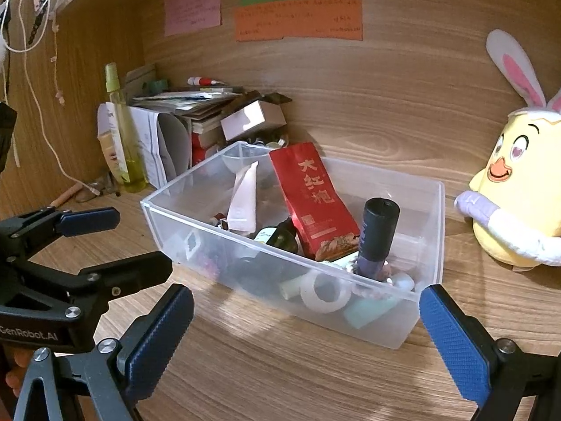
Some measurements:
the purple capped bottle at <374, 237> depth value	7.7 in
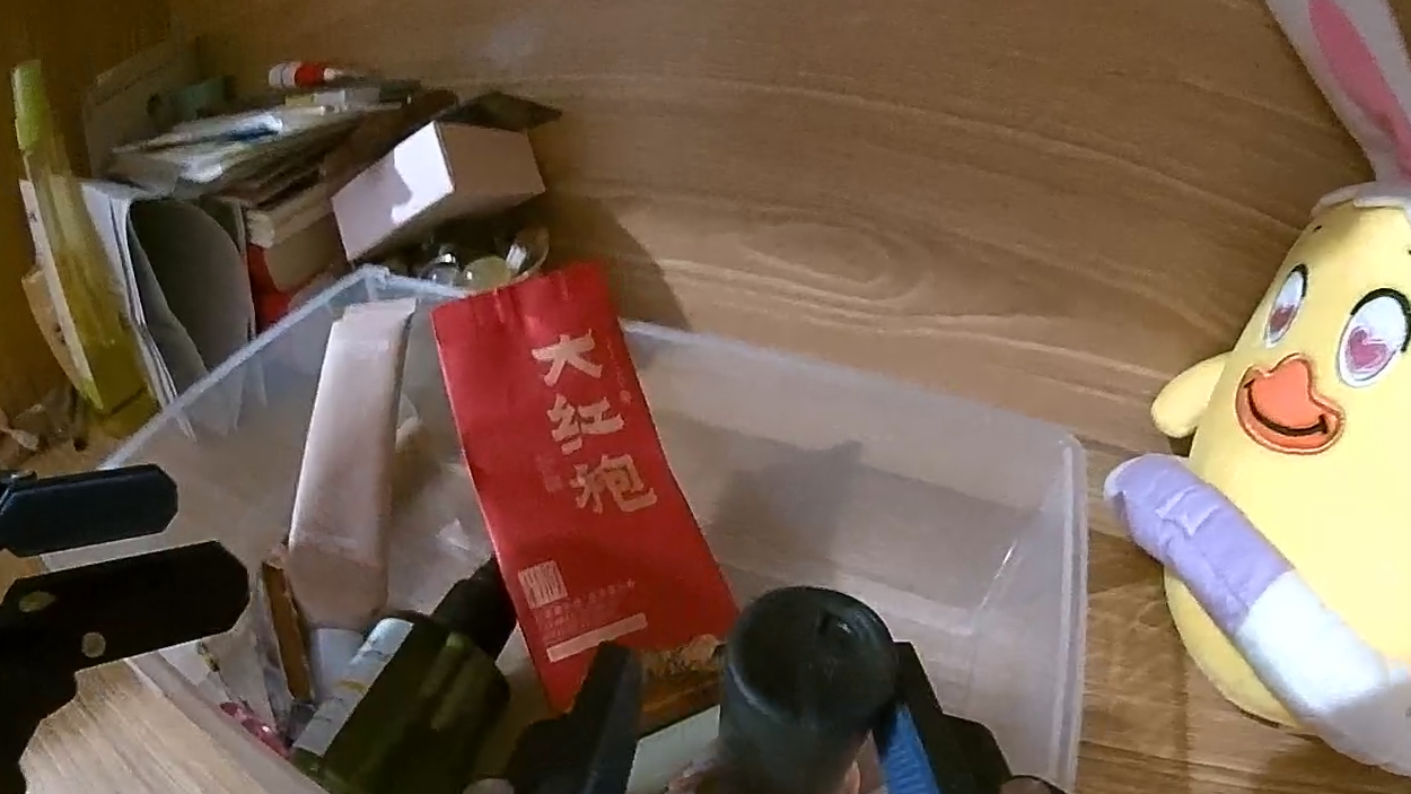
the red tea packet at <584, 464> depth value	7.5 in
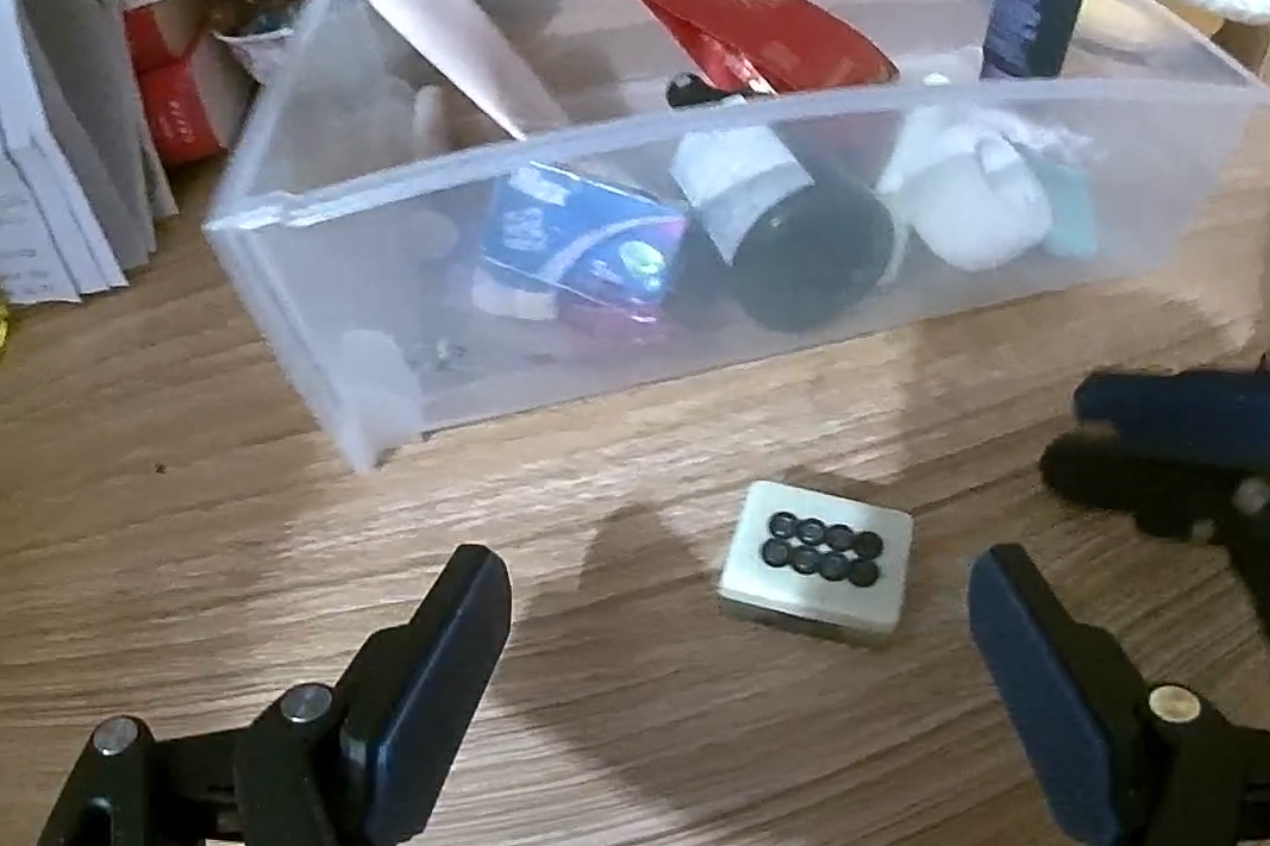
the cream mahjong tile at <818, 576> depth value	5.2 in
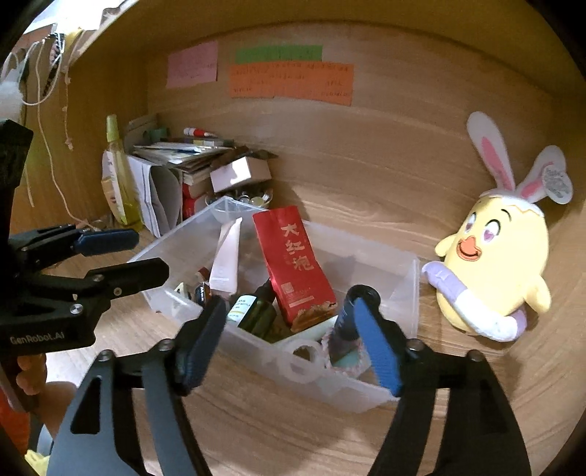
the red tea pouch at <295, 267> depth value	9.4 in
